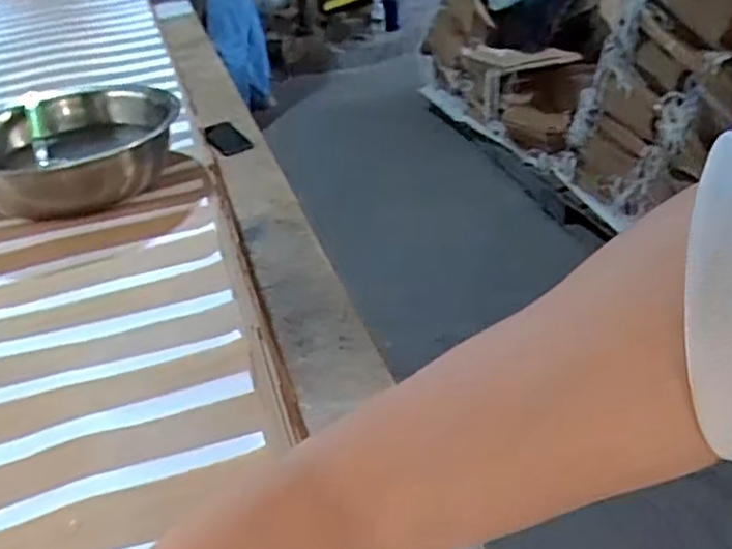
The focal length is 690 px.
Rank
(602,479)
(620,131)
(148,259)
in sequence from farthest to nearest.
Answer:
(620,131), (148,259), (602,479)

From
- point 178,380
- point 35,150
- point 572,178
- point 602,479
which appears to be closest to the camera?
point 602,479

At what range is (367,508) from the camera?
305 mm

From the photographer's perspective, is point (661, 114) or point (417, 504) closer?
point (417, 504)

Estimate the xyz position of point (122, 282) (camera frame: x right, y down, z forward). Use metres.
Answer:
(-0.333, 0.011, 0.946)

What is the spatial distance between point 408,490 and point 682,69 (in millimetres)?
2250

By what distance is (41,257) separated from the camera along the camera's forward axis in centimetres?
103.1

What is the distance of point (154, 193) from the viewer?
113.2 centimetres

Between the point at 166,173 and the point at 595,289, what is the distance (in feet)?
3.43

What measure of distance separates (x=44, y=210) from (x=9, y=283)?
0.16 meters

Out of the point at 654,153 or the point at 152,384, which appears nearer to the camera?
the point at 152,384

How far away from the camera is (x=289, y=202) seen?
1457mm

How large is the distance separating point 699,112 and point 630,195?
37.1 cm

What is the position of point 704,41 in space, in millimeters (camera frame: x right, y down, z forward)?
(1113, -764, 2236)

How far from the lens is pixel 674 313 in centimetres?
25.2

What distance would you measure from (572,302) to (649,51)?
7.376ft

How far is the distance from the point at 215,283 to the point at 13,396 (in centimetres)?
26.6

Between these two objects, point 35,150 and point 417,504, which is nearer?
point 417,504

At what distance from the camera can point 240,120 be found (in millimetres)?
1767

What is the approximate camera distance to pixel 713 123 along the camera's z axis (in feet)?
6.48

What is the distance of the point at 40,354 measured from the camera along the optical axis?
32.36 inches

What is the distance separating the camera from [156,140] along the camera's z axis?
1131mm

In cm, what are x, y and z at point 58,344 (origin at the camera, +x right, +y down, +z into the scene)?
(-36.6, 8.3, 82.4)
